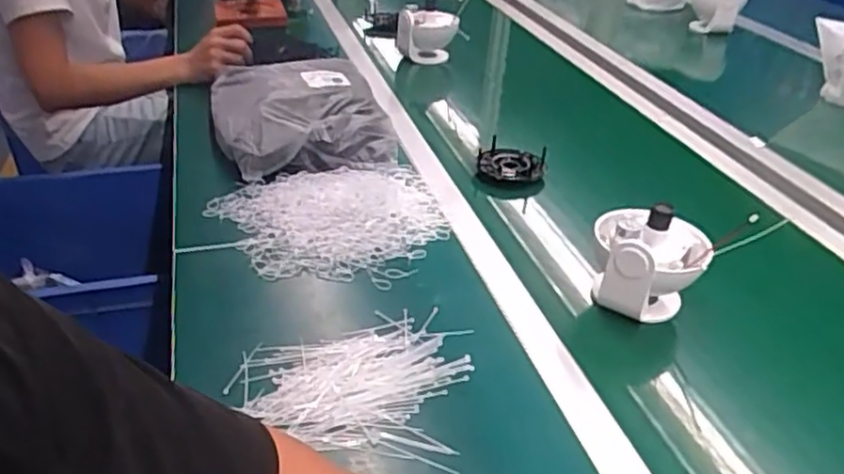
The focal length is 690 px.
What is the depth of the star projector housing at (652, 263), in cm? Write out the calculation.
Opposite edges: (598, 245), (713, 245)
Actual span: about 12.3 cm
Apparent span = 713 - 598 = 115 px
Distance from the camera = focal length * actual span / apparent span = 690 * 12.3 / 115 = 73.8 cm
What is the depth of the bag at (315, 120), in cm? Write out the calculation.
Opposite edges: (216, 141), (388, 116)
Actual span: about 27.0 cm
Apparent span = sqrt((388 - 216)^2 + (141 - 116)^2) = 174 px
Distance from the camera = focal length * actual span / apparent span = 690 * 27.0 / 174 = 107.1 cm
